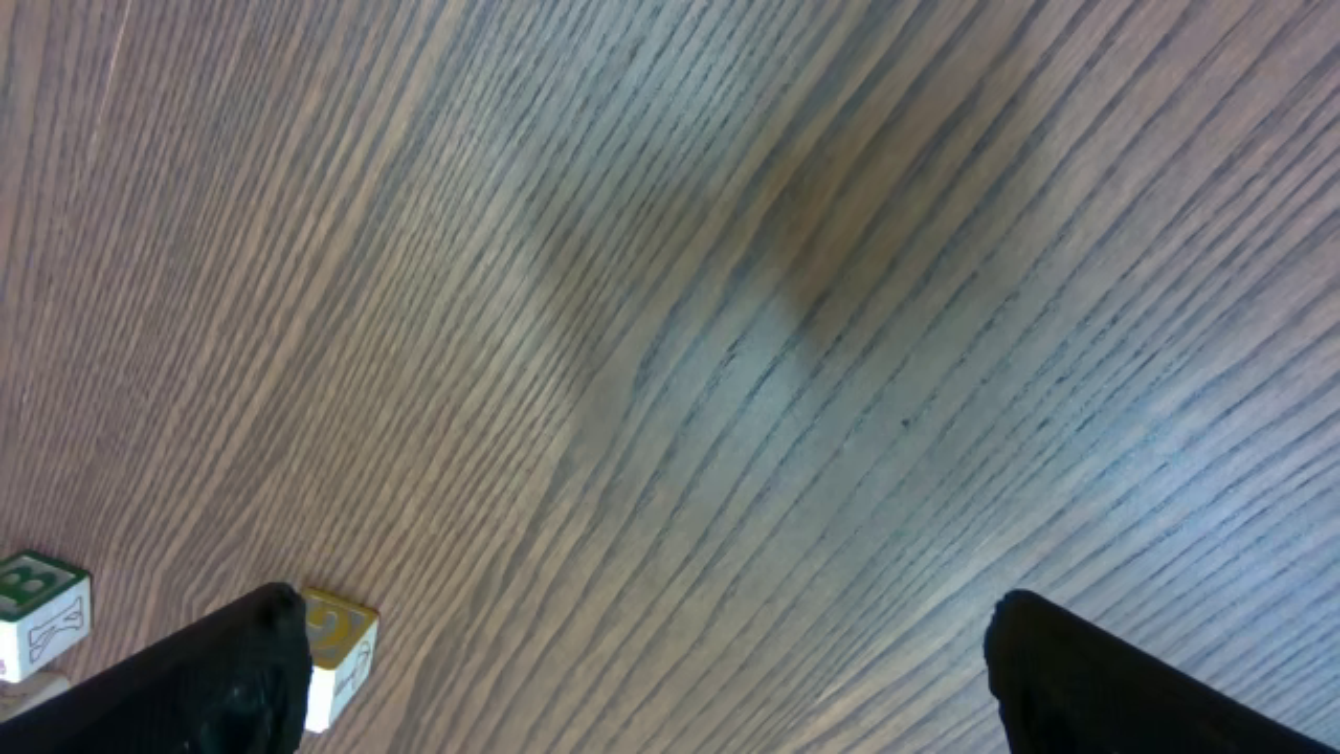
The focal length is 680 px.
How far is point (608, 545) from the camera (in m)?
0.223
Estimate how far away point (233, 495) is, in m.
0.242
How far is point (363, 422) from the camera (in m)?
0.222
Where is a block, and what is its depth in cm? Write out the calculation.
Position in the image: (45, 585)
Endpoints: (46, 558), (46, 662)
Apparent size = 662 − 558 = 104 px
True size ≈ 4.0 cm
Depth = focal length × true size / apparent size = 680 × 4.0 / 104 = 26.2 cm
